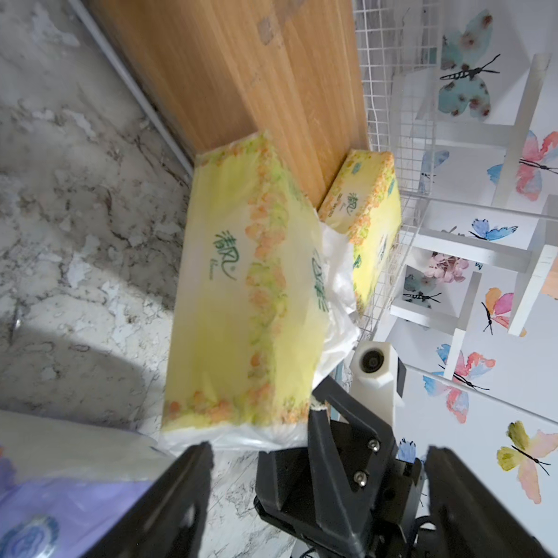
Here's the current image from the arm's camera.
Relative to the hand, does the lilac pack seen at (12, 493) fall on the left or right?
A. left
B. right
A.

